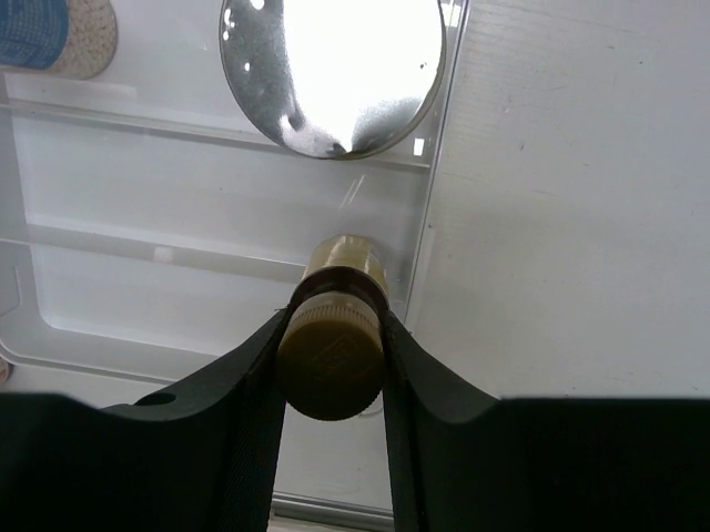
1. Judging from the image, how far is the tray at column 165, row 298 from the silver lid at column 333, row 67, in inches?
roughly 9.7 inches
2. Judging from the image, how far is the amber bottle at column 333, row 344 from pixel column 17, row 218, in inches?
roughly 11.2 inches
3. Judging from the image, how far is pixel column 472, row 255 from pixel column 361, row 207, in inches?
roughly 3.2 inches
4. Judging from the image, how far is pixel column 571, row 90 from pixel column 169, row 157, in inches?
roughly 9.7 inches
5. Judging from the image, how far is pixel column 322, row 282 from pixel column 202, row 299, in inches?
roughly 7.3 inches
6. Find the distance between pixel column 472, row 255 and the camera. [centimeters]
roughly 28.8 centimeters
